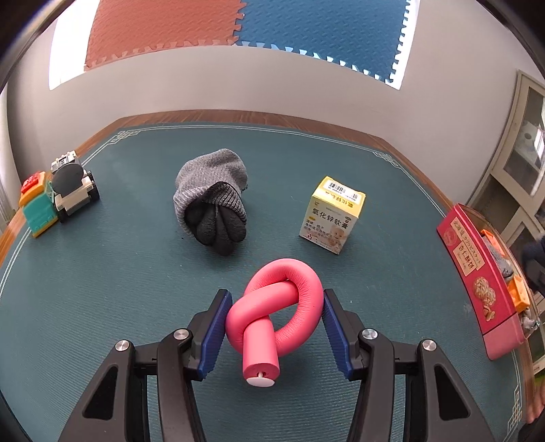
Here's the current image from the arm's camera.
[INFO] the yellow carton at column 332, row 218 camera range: 7.0 inches.
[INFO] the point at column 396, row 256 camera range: 8.6 inches.
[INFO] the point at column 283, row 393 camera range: 4.3 inches.
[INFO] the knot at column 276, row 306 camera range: 4.2 inches.
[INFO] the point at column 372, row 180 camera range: 13.7 inches.
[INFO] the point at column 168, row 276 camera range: 6.1 inches.
